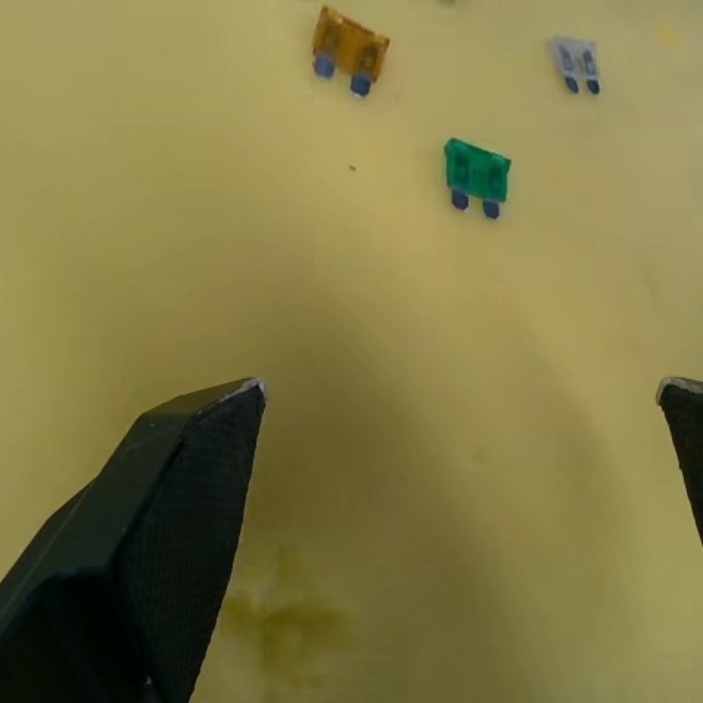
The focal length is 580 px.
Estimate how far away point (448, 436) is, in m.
0.130
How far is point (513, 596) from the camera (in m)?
0.120
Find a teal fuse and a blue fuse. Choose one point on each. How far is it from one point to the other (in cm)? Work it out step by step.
Teal fuse: at (478, 173), depth ≈ 15.5 cm
Blue fuse: at (574, 55), depth ≈ 19.3 cm
Offset across the image ≈ 6.3 cm
Depth offset = 19.3 − 15.5 = 3.8 cm
Distance = √(offset across the image² + depth offset²) = √(6.3² + 3.8²) = 7.4 cm
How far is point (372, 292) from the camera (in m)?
0.135
